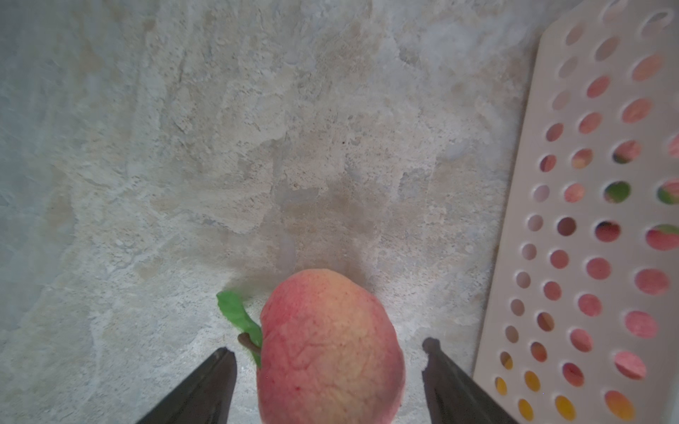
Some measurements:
In the wrist view, how should the gripper be shifted to sit in line with the basket at [532, 183]? right 10.7 cm / up 4.7 cm
What's the z-distance of the basket at [532, 183] from the camera? roughly 12.6 cm
